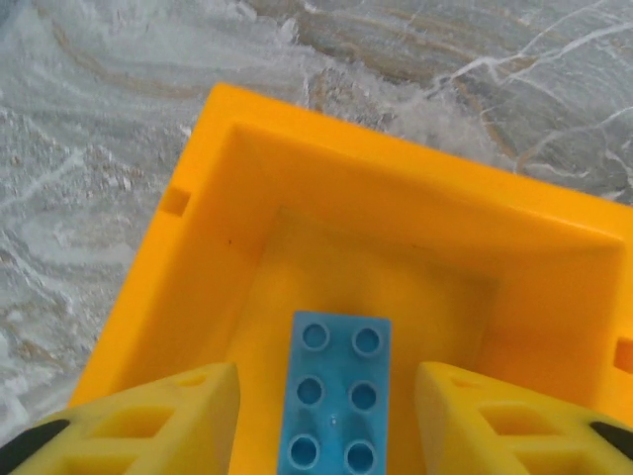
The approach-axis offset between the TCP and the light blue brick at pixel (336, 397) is 0.7 centimeters.
